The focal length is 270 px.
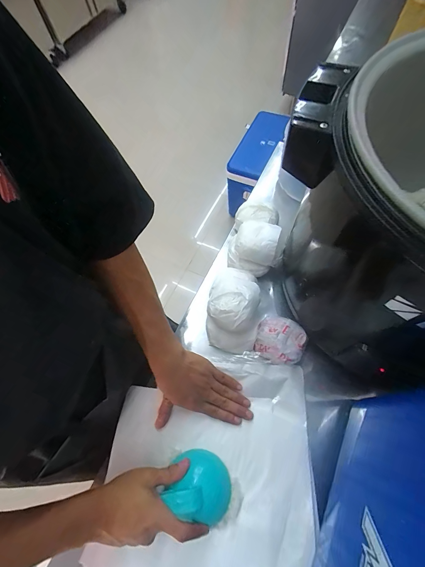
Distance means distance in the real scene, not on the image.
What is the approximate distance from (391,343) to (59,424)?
470mm

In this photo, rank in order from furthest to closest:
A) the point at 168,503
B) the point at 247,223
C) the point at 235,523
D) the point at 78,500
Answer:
the point at 247,223
the point at 235,523
the point at 168,503
the point at 78,500

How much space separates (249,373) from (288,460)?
0.14 meters

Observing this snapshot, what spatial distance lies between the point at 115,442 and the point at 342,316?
412mm

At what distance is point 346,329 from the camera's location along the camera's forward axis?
1.422 ft

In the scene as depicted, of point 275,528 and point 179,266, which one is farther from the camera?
point 179,266

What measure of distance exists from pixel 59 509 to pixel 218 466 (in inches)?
8.29

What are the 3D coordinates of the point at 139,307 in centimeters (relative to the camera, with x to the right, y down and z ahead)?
(-9.7, 3.2, 35.4)

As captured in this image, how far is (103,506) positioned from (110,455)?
0.09 meters

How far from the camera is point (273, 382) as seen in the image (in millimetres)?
439

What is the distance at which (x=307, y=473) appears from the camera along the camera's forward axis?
39.2 cm

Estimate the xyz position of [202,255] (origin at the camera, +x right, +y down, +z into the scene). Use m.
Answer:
(-0.068, -0.189, 1.825)

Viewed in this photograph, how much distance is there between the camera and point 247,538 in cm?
37.5

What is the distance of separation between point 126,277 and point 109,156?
0.14 metres

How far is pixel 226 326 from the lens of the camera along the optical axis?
438mm

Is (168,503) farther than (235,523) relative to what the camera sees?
No

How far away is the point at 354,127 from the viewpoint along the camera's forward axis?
254mm

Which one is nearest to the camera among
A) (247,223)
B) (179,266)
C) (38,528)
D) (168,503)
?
(38,528)

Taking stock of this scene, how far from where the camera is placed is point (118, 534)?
313 mm

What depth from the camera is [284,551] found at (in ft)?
1.19

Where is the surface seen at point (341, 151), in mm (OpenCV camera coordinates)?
(126, -128, 258)

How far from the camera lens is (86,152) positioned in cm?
27.6

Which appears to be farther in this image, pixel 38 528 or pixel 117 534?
pixel 117 534
